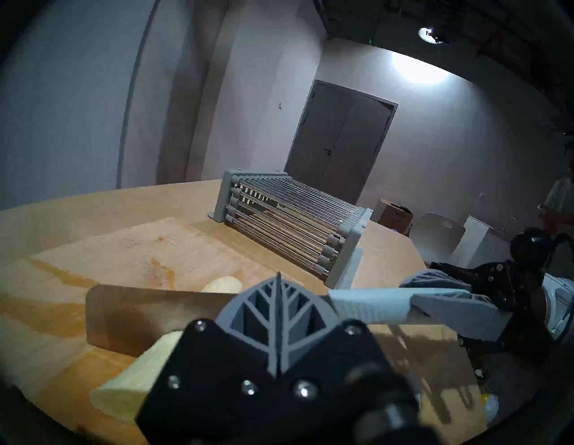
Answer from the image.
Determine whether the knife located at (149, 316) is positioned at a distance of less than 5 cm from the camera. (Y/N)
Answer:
N
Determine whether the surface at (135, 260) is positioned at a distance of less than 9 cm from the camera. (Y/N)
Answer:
N
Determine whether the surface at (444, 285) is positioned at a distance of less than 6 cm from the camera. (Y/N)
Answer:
N
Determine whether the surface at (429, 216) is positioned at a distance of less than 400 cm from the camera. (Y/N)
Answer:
Y
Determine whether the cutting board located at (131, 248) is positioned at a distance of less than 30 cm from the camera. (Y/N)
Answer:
Y
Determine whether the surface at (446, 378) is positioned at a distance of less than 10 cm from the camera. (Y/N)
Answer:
N
